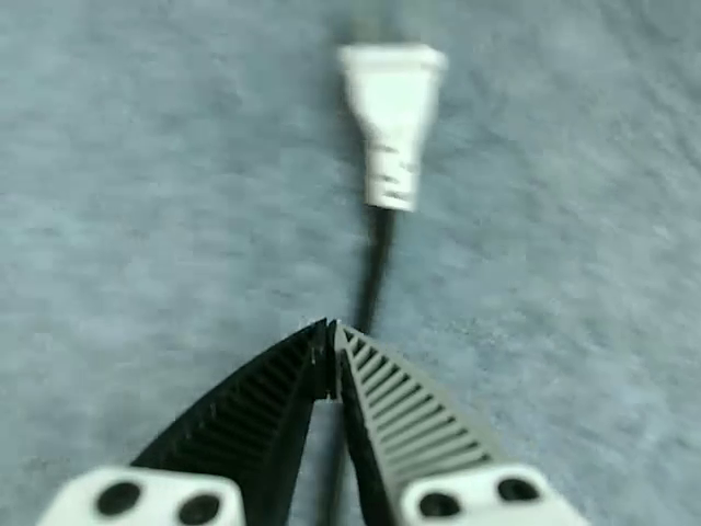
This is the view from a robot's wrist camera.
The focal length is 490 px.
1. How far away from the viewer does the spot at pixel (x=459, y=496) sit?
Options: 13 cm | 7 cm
7 cm
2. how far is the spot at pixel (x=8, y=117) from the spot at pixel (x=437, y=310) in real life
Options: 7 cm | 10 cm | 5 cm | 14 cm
14 cm
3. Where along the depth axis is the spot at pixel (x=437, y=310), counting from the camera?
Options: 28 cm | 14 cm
14 cm
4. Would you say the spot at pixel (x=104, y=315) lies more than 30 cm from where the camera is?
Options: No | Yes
No
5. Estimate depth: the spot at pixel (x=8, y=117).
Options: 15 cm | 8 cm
15 cm
